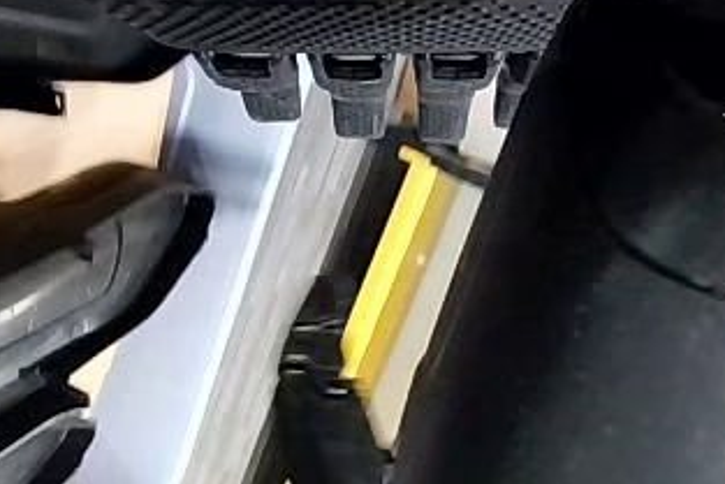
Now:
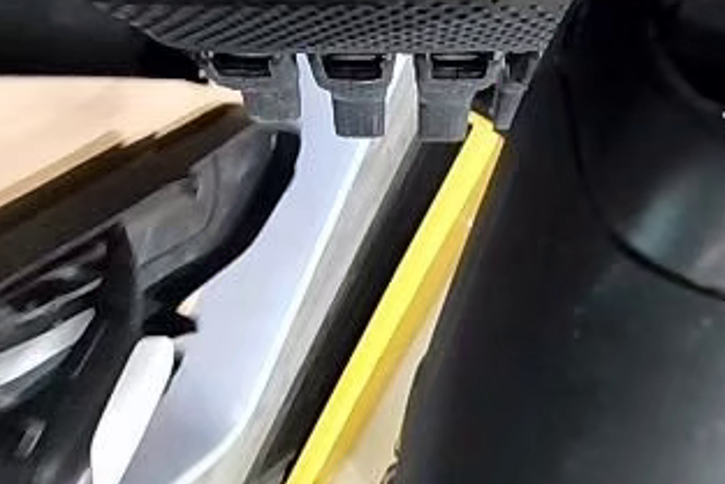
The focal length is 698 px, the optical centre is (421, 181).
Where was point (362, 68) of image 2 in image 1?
on the gripper
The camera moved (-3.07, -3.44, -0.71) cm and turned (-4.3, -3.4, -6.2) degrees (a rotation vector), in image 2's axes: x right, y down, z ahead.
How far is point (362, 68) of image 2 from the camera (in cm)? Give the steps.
Match in image 1: it moves with the camera, so can't triangulate
Depth by eye ≈ 13.4 cm
